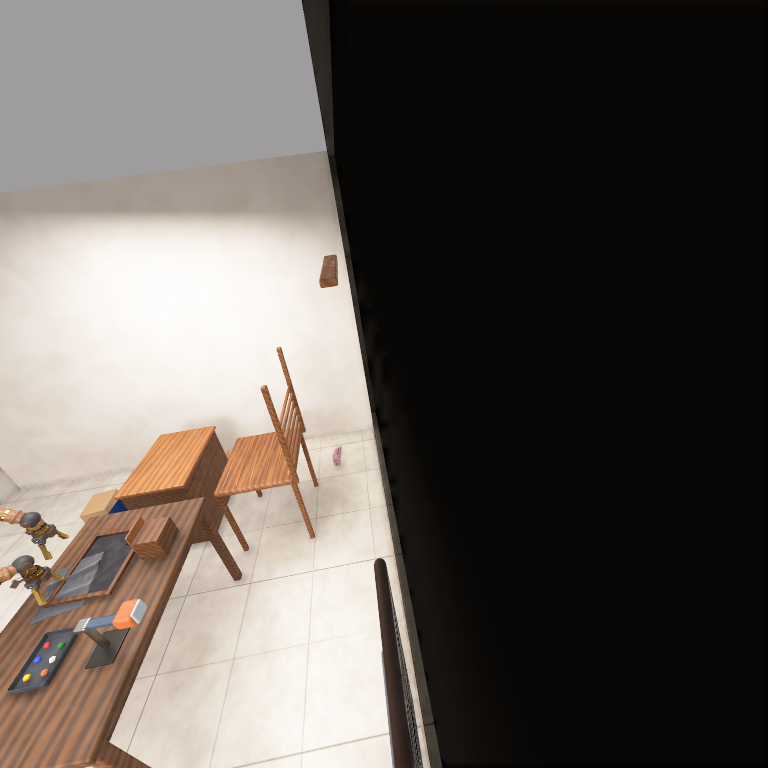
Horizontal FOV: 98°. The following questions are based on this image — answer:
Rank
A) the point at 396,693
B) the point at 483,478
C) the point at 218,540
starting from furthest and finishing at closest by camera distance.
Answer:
the point at 218,540, the point at 396,693, the point at 483,478

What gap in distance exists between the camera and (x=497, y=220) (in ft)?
0.346

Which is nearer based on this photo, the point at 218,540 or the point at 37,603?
the point at 37,603

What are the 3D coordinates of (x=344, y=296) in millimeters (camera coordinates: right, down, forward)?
(-359, -794, 2987)

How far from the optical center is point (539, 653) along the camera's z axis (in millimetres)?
131

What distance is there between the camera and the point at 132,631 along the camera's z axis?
55.38 inches

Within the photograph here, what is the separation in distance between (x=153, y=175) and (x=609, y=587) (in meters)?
3.286

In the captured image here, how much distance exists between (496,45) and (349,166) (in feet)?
3.031

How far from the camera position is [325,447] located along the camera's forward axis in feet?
11.623

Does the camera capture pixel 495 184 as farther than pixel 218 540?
No

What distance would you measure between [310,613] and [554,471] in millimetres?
2549

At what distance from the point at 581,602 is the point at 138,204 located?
3346mm

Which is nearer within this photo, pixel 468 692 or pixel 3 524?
pixel 468 692

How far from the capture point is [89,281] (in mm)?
2670

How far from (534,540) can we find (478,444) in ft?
0.176

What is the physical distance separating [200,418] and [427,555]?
3.489 meters

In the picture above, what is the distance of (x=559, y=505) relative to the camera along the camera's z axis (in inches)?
3.81

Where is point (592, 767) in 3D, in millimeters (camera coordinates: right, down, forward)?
(66, 121, 103)

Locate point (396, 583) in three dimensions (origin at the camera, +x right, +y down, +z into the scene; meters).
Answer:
(0.084, 1.347, 2.222)

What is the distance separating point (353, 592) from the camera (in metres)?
2.204

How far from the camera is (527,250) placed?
0.299ft

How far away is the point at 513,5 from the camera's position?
3.13 inches

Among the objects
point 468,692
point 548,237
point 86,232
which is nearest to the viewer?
point 548,237
